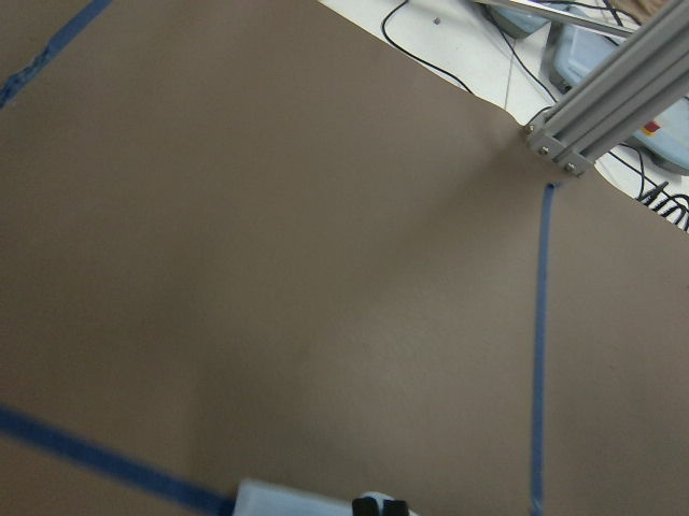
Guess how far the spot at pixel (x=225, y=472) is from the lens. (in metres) 0.257 m
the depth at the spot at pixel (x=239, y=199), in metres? 0.332 m
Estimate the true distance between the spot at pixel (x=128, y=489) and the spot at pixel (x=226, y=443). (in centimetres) 5.0 cm
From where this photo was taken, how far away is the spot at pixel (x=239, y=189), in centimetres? 33.5 cm
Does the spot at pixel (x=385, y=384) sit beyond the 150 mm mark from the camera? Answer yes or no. yes
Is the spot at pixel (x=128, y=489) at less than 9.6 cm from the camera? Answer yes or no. no
